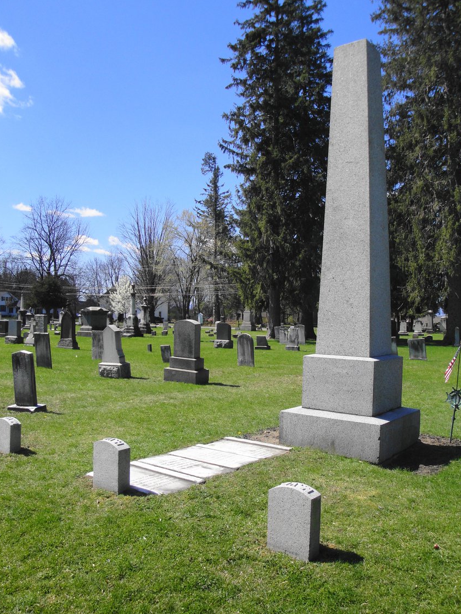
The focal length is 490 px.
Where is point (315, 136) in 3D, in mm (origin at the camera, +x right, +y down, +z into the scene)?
(5310, -10590, 30618)

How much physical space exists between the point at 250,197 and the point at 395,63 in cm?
1083

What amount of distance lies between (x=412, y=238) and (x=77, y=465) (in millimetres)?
23947

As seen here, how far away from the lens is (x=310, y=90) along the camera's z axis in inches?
1178

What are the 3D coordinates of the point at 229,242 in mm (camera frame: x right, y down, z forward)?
(-61, -4846, 36905)

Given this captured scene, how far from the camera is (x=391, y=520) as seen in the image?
4.22 metres

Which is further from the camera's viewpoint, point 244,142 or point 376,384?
point 244,142

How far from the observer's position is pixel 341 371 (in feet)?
20.0

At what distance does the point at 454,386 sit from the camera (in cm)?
1248

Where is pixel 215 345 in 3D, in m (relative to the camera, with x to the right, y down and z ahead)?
(-0.70, 1.87, 23.84)

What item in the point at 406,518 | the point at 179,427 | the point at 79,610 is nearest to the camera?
the point at 79,610

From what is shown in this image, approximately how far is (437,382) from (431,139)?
17453 millimetres

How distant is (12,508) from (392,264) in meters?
28.9

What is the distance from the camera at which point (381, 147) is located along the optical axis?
6.53m

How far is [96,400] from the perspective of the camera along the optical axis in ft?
32.9

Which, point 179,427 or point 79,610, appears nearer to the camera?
point 79,610

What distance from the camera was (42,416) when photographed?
27.6 feet

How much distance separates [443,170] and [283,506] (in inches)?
1027

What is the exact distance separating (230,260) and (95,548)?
100 ft

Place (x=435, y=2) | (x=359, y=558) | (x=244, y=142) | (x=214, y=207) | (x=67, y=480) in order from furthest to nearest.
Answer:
(x=214, y=207), (x=244, y=142), (x=435, y=2), (x=67, y=480), (x=359, y=558)

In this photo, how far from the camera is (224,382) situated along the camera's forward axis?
42.5ft

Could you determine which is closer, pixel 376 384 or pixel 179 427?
pixel 376 384

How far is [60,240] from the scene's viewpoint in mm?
60149
